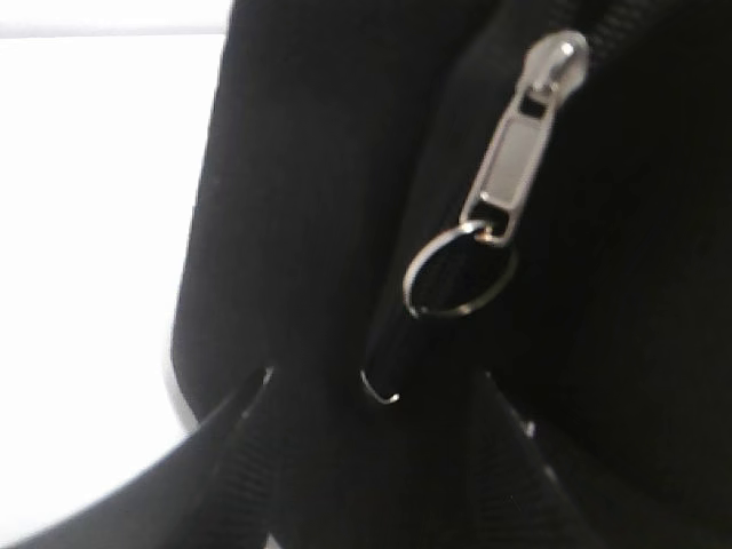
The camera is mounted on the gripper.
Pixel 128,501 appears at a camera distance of 70 mm.
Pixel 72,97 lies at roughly 326 mm from the camera.
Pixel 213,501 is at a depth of 71 mm.
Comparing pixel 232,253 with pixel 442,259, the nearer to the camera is pixel 442,259.
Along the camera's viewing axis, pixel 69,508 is 162 mm out.
